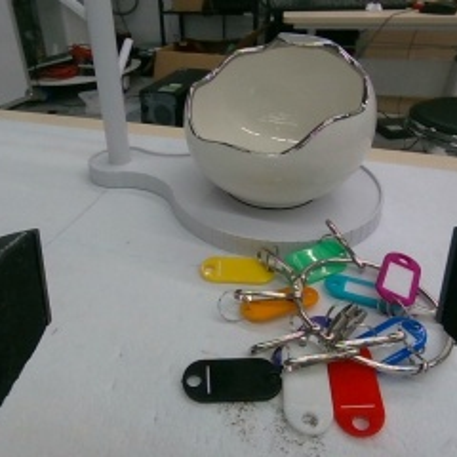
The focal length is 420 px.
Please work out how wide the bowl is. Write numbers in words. Five inches
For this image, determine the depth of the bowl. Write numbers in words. Thirteen inches
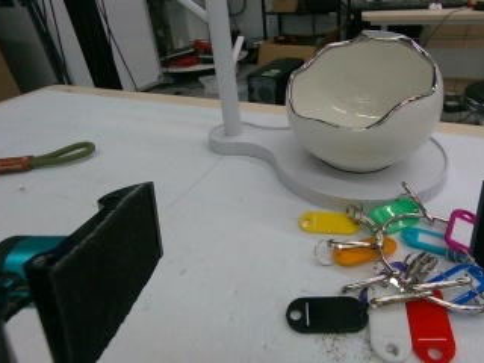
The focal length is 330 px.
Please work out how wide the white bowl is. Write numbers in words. Five inches
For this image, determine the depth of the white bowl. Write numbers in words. Thirteen inches
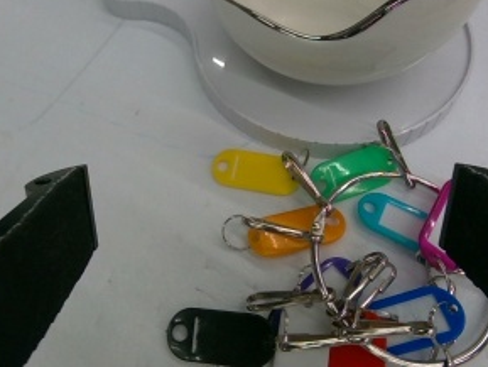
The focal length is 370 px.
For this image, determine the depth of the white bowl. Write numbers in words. Nine inches
